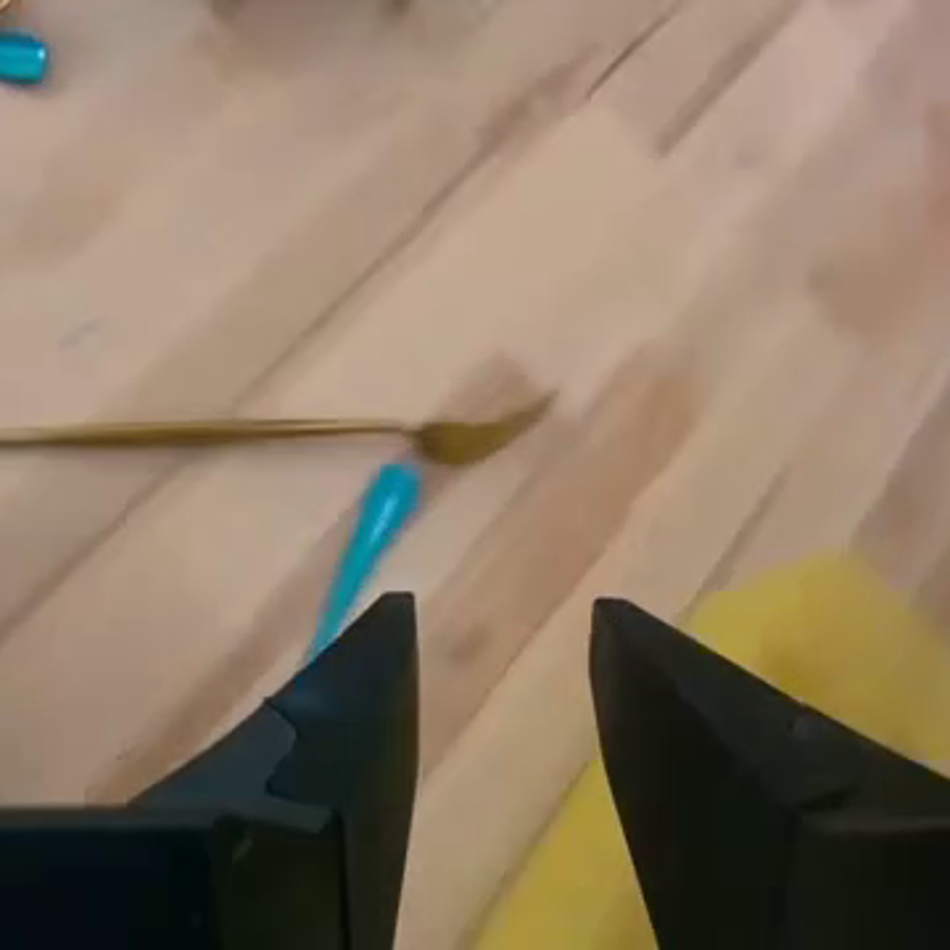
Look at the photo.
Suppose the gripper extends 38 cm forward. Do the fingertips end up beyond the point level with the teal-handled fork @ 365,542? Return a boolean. True
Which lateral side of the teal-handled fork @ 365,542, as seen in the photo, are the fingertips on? Right
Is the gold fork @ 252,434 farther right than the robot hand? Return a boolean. False
